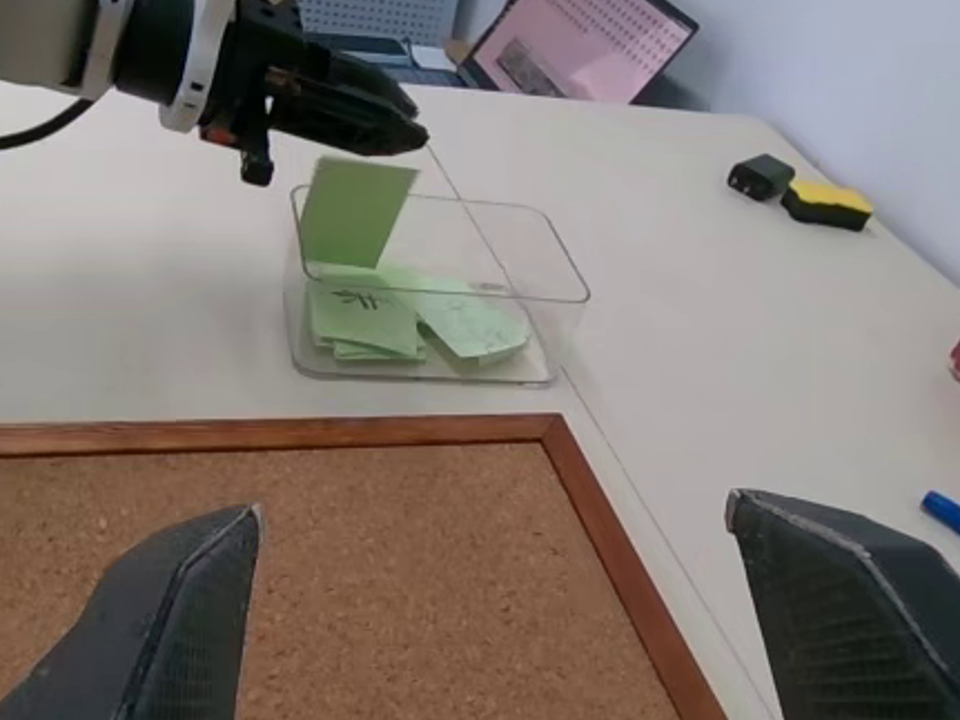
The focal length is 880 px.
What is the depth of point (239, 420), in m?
0.381
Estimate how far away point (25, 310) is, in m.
0.416
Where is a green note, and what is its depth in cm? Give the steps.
Location: (359, 199)
Opposite edges: (305, 205), (395, 220)
Span in the image = √((395 − 305)² + (220 − 205)²) = 91 px
Physical span ≈ 5.1 cm
Depth = focal length × physical span / span in the image = 880 × 5.1 / 91 = 49.3 cm
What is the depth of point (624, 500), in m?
0.417
